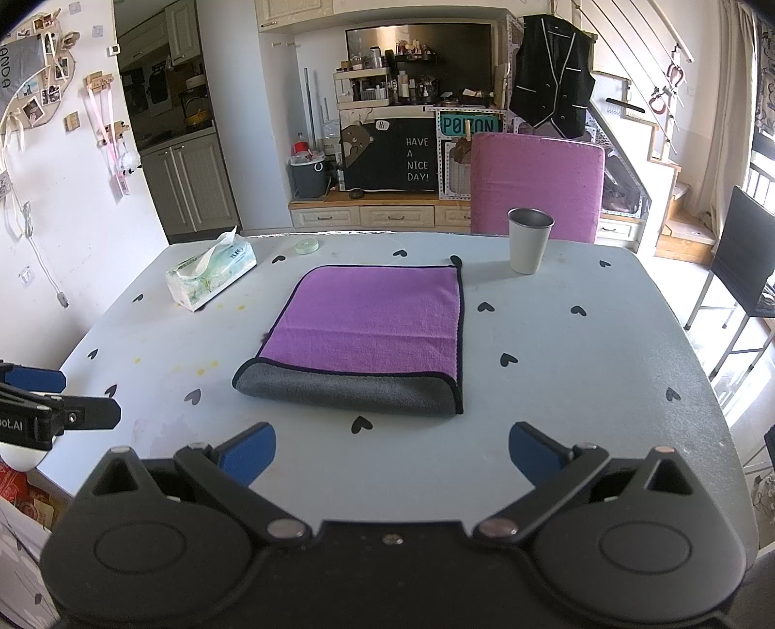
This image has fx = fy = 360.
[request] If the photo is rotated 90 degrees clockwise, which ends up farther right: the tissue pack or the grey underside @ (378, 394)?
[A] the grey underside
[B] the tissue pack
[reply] [B] the tissue pack
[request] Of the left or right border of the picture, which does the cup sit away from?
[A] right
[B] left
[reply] [B] left
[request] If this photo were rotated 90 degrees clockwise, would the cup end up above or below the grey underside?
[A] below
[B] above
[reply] [A] below
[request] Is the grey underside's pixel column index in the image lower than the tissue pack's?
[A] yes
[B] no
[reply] [B] no
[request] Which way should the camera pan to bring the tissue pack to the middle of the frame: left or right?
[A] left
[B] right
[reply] [A] left
